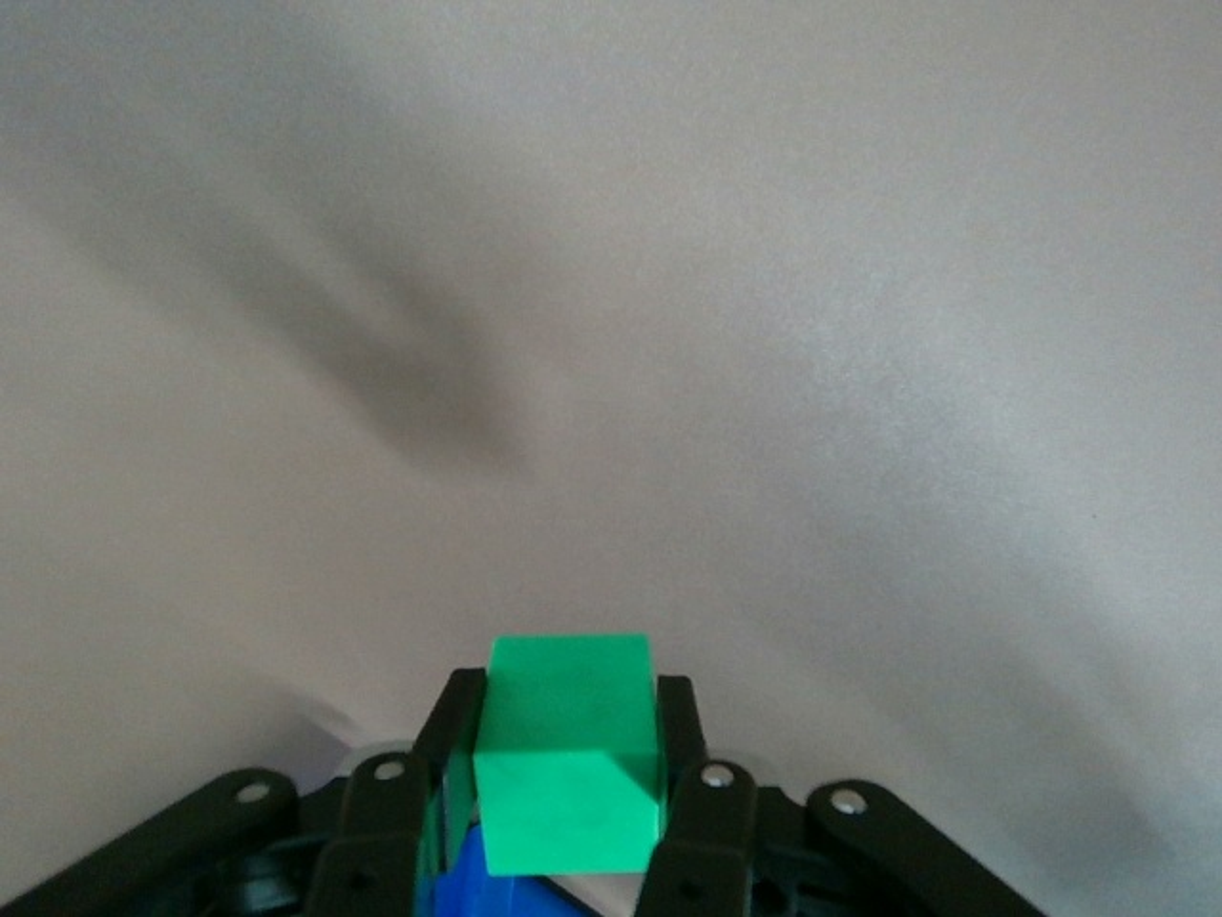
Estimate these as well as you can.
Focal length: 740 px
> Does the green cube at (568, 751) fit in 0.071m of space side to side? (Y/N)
Y
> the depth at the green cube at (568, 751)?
5.2in
